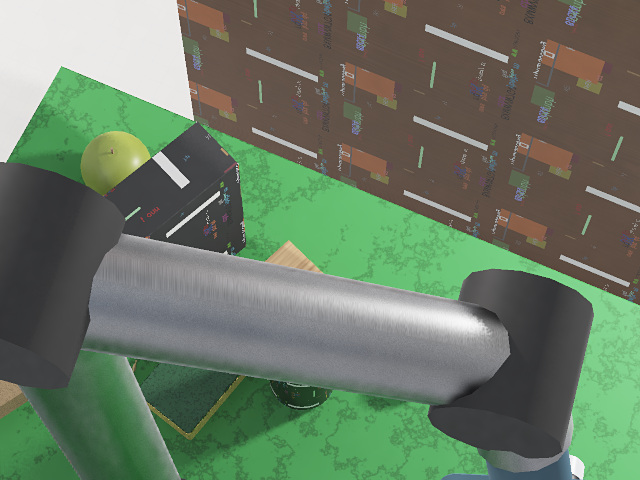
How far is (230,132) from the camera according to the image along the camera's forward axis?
96.47 inches

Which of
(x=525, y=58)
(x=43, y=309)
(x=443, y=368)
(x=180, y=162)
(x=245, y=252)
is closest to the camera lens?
(x=43, y=309)

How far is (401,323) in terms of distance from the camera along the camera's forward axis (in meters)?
1.00

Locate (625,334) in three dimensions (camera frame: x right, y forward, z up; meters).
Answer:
(0.310, 1.690, -0.096)

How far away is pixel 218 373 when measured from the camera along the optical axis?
5.381ft

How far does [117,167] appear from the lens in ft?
5.53

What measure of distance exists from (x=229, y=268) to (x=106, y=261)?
8.0 cm

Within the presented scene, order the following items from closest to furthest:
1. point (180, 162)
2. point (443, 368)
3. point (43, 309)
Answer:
1. point (43, 309)
2. point (443, 368)
3. point (180, 162)

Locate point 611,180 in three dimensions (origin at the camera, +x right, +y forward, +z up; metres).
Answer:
(0.361, 2.066, 0.074)

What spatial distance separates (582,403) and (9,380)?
33.73 inches

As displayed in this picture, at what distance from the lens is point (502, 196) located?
224.3cm

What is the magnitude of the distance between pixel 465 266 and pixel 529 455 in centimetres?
63.9

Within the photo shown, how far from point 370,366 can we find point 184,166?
0.58 m

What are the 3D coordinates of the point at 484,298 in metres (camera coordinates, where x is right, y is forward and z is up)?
(0.105, 1.062, -0.037)

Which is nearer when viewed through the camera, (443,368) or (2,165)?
(2,165)

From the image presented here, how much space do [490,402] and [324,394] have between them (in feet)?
2.02

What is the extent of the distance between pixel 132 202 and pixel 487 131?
69.8cm

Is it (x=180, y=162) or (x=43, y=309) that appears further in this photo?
(x=180, y=162)

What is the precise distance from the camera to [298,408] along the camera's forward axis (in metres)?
1.65

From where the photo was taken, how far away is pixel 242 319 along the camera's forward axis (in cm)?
94.3

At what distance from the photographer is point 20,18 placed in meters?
2.63

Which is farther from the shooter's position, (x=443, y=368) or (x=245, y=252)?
(x=245, y=252)

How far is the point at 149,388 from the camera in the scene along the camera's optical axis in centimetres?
163.4
